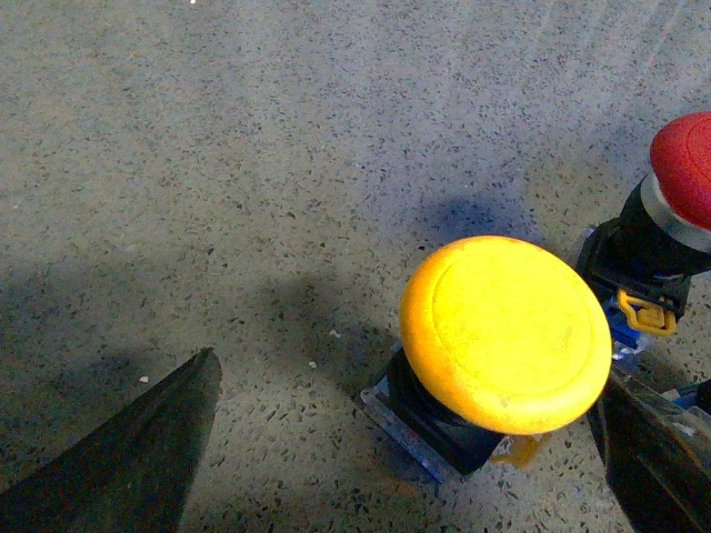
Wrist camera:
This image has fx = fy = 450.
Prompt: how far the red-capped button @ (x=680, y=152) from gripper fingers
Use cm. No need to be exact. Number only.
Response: 9

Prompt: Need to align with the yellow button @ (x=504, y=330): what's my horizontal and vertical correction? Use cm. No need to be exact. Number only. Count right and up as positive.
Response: [+2, +2]

